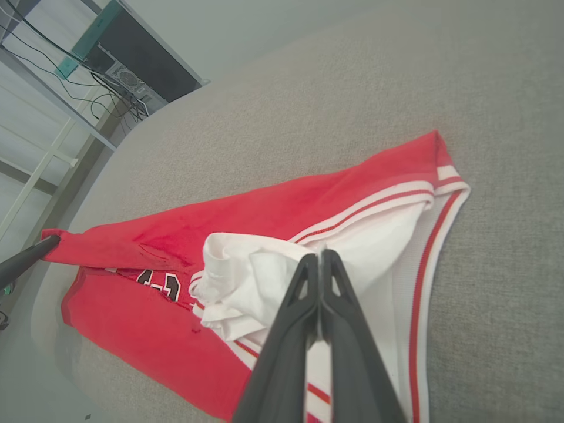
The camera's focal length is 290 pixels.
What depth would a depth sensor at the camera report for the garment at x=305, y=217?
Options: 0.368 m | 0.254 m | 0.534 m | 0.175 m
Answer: 0.175 m
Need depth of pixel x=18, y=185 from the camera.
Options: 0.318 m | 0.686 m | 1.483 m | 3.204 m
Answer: 1.483 m
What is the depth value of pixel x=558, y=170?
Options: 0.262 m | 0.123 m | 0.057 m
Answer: 0.123 m
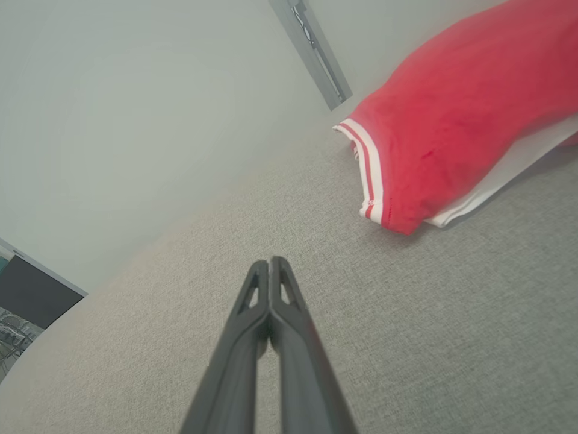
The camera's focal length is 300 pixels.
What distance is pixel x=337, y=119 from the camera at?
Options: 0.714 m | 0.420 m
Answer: 0.420 m
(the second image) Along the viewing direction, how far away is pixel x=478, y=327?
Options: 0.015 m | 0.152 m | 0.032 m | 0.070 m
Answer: 0.152 m
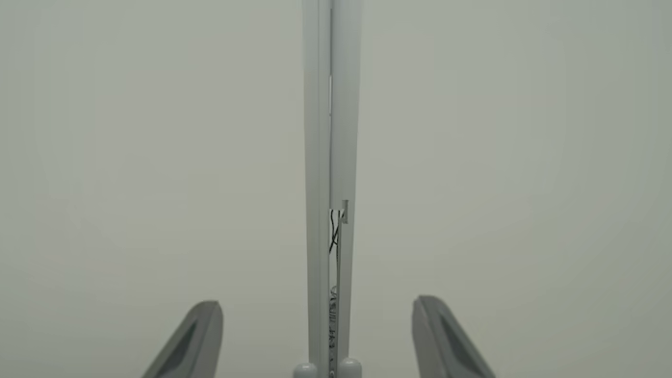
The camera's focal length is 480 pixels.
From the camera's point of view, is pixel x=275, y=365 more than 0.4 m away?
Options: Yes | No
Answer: Yes
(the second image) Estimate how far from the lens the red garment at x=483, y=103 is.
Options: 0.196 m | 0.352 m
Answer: 0.196 m
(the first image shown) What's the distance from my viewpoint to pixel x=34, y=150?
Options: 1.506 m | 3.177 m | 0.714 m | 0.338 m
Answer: 1.506 m
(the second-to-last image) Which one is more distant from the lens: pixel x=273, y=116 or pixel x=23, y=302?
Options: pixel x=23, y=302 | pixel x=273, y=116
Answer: pixel x=23, y=302
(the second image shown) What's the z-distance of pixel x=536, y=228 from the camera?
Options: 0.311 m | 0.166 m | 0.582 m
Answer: 0.166 m
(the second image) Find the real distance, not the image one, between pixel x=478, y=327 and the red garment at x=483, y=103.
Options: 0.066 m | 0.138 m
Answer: 0.138 m
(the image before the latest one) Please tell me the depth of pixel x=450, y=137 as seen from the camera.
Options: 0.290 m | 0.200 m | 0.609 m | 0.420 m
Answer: 0.200 m
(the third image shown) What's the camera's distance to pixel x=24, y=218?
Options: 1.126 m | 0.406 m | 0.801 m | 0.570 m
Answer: 0.570 m
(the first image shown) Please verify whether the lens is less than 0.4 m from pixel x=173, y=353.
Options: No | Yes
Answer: Yes
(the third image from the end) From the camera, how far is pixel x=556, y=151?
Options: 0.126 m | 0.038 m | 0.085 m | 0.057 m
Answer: 0.126 m
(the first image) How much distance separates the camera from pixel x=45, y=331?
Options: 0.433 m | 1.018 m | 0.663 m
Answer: 0.433 m
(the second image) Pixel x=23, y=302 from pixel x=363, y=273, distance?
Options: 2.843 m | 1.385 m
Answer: 1.385 m
